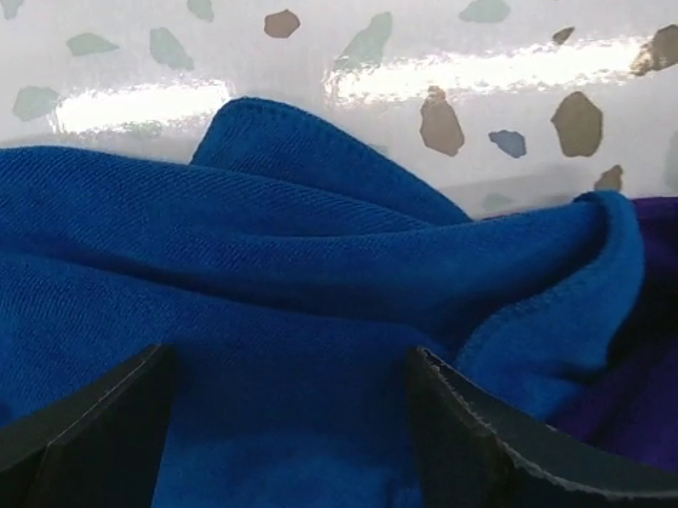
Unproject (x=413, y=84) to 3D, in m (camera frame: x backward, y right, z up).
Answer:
(-0.166, 0.022, 0.050)

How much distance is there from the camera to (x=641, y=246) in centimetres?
14.8

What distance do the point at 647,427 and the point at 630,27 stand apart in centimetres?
11.2

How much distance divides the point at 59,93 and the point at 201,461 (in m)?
0.12

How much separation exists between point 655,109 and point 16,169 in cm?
18.3

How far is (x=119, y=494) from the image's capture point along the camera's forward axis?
0.10m

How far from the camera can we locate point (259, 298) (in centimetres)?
15.5

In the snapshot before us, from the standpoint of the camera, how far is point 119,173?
5.99 inches

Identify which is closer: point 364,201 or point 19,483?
point 19,483

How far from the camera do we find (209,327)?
14.9 cm

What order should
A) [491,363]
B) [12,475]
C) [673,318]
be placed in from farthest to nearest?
[673,318] → [491,363] → [12,475]

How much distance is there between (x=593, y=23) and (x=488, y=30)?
29 millimetres

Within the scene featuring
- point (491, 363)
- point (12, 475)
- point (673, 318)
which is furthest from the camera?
point (673, 318)

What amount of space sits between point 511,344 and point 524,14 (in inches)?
3.69

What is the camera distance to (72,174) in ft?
0.49

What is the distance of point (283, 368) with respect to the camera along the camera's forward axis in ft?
0.49

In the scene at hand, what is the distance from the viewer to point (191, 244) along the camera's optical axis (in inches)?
6.00

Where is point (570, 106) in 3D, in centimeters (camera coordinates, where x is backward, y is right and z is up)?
(-16.6, 6.8, 4.3)

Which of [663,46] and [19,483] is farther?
[663,46]

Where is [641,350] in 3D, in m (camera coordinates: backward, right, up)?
(-0.161, 0.087, -0.028)

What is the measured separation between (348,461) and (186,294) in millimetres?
66

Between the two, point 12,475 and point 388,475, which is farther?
point 388,475

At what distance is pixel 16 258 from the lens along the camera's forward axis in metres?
0.15
